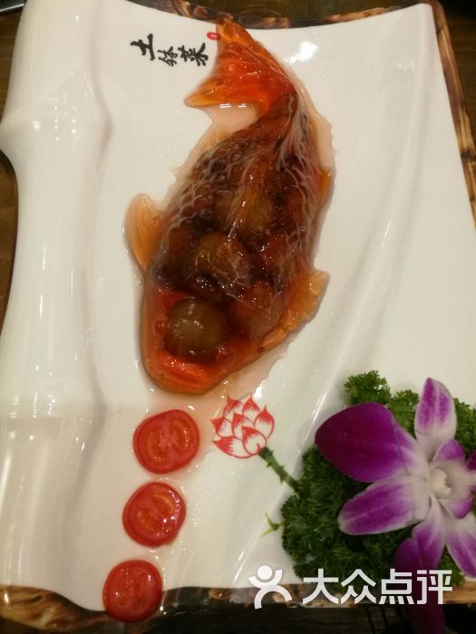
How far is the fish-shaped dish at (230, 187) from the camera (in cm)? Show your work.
Opposite edges: (233, 21), (206, 393)
Actual size ≈ 18.3 cm
Size in the image = √((233 - 206)² + (393 - 21)²) = 373 px
Focal length ≈ 490 px
Depth = focal length · actual size / size in the image = 490 · 18.3 / 373 = 24.0 cm
